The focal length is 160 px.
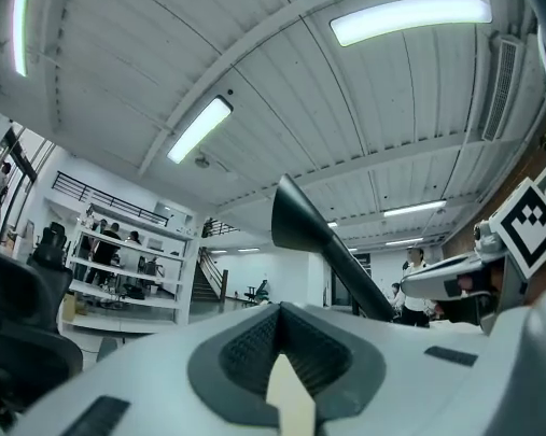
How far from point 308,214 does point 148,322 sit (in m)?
3.593

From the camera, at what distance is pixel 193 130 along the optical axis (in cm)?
151.5

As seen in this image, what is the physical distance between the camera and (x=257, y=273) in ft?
19.633

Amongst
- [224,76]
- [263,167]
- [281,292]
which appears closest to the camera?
[224,76]

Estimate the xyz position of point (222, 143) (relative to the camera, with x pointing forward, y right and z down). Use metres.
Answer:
(2.163, -0.720, -1.056)

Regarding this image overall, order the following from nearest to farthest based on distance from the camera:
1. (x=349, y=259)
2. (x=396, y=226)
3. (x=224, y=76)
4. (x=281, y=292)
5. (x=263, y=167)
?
(x=349, y=259) < (x=224, y=76) < (x=263, y=167) < (x=396, y=226) < (x=281, y=292)

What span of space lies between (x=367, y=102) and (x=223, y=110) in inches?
58.51

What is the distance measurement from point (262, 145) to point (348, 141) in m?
1.168

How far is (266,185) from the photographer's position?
308.0cm

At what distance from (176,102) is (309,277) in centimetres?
523.3

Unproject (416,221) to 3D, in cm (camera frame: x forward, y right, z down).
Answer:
(390.7, 427.2, 7.1)

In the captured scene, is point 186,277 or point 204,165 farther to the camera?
point 186,277

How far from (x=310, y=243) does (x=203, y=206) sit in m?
3.912

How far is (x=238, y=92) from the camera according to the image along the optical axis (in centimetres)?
145.7

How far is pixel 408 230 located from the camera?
461.7 centimetres

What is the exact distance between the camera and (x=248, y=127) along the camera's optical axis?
1.898 metres

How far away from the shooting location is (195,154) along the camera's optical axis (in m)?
2.372

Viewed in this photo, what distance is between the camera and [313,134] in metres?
1.903

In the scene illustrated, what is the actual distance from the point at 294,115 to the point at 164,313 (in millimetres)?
4422

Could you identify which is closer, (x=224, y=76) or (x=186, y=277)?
(x=224, y=76)

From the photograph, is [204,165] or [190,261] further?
[190,261]

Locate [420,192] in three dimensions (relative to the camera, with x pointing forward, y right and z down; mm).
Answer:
(2643, 3037, -558)

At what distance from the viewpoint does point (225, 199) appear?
12.160 feet
